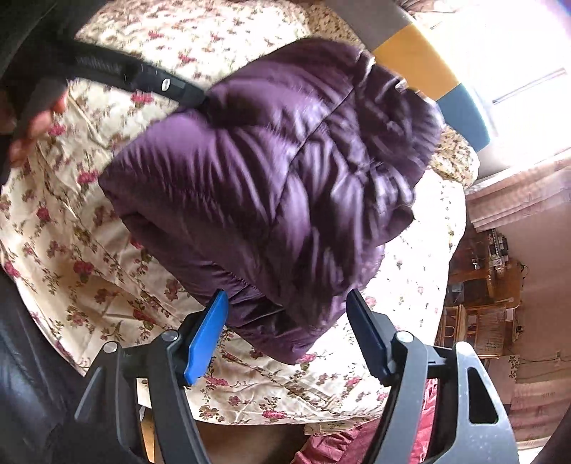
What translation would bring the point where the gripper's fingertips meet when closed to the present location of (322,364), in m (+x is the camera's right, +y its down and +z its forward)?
(0.043, 0.113, 0.101)

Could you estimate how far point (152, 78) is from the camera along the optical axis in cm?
7.9

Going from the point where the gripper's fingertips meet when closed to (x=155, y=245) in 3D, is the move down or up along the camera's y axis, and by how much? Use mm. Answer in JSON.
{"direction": "up", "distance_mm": 33}

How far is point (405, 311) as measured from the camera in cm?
33.5

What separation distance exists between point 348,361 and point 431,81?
1172 mm

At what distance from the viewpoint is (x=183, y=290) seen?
0.175 meters

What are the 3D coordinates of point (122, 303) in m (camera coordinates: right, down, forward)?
(-0.166, 0.065, 0.171)

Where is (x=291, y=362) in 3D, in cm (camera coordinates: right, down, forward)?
(0.5, 11.6, 18.4)

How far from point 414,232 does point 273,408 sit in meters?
0.418

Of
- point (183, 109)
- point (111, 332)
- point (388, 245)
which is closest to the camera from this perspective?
point (183, 109)

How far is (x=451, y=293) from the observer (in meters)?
1.323

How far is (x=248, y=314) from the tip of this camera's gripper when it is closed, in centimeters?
4.5

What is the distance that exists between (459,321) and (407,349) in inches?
59.91

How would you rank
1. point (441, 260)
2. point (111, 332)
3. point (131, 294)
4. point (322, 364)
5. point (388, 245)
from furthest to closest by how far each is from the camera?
point (441, 260)
point (388, 245)
point (322, 364)
point (131, 294)
point (111, 332)

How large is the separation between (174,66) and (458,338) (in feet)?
5.596

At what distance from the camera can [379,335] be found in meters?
0.074

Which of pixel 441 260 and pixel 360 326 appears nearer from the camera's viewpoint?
pixel 360 326

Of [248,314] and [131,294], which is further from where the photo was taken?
[131,294]

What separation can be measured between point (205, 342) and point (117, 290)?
0.172 metres

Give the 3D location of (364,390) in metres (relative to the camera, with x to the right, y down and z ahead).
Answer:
(0.118, 0.225, 0.255)

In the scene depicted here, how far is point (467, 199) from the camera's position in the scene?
3.413 ft

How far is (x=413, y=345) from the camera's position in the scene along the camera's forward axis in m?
0.062

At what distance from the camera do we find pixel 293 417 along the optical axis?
224 millimetres

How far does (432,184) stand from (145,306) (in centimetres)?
91.0

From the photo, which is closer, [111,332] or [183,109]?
[183,109]

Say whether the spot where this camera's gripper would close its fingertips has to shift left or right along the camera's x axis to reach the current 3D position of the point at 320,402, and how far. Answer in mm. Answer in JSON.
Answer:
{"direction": "right", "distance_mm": 46}

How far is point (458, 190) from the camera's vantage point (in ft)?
2.648
